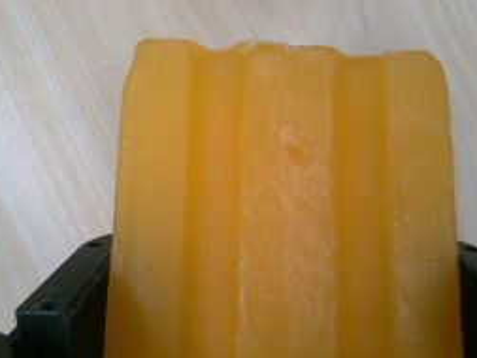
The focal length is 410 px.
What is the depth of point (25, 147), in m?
0.150
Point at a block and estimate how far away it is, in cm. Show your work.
Location: (289, 274)
Edge pixels: (114, 245), (455, 245)
Size in the image = 455 - 114 = 341 px
Actual size ~ 6.4 cm
Distance from the camera = focal length * actual size / size in the image = 410 * 6.4 / 341 = 7.7 cm
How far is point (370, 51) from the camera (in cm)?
15.7
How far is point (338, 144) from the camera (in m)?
0.078
